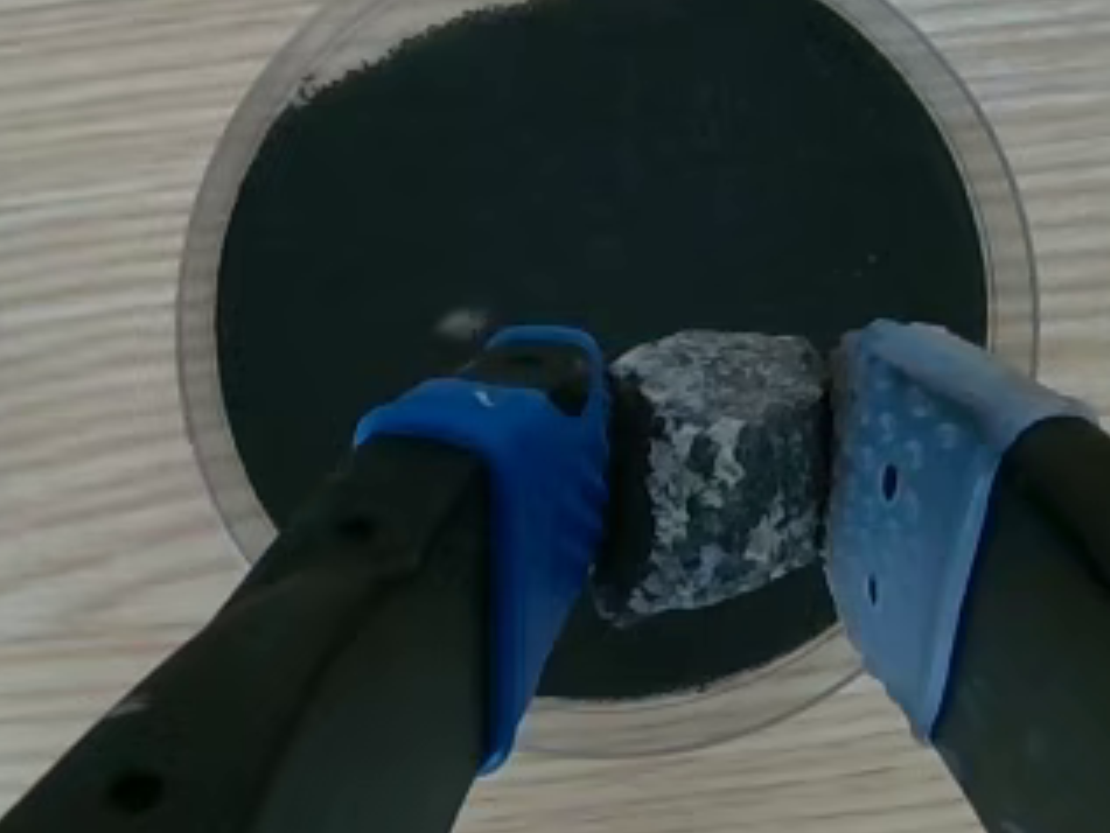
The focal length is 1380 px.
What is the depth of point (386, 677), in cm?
9.7
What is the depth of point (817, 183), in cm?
15.9
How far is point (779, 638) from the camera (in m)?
0.17
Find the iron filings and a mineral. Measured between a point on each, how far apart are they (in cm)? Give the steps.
Iron filings: at (583, 204), depth: about 15.8 cm
Mineral: at (719, 470), depth: about 13.9 cm
Difference across the image: about 3.2 cm
Depth difference = 15.8 - 13.9 = 1.9 cm
Distance = sqrt(difference across the image^2 + depth difference^2) = sqrt(3.2^2 + 1.9^2) = 3.7 cm
